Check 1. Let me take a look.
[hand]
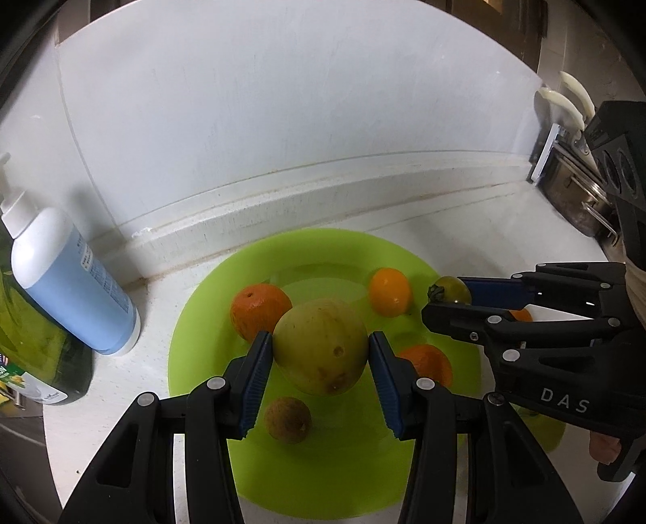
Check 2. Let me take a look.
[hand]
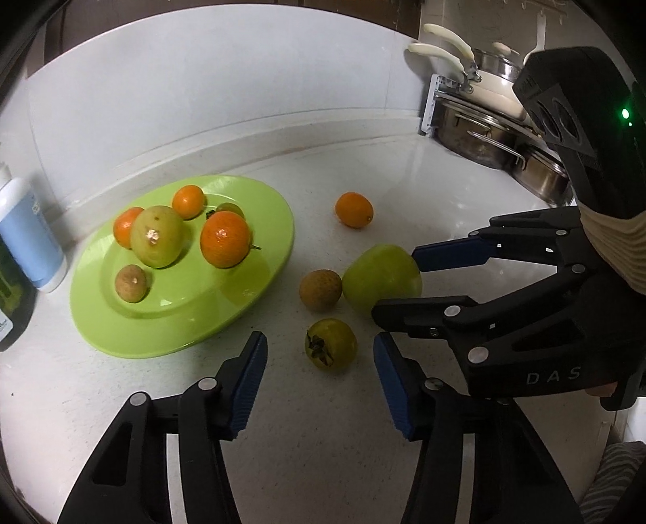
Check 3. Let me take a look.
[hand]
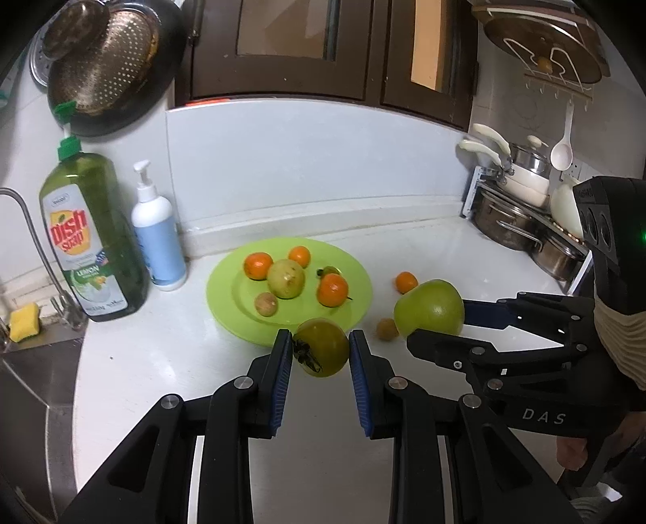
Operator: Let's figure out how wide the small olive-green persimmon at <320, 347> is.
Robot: 29 mm.
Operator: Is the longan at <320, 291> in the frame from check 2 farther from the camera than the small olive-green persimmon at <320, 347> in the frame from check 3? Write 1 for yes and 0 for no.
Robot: 1
